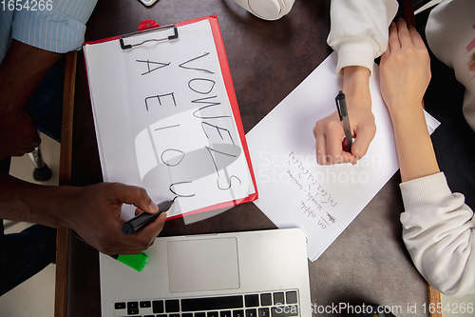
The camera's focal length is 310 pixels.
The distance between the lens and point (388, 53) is 0.563 m.
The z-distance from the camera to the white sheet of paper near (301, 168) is 0.532 m.
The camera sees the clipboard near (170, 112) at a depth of 0.532 m.
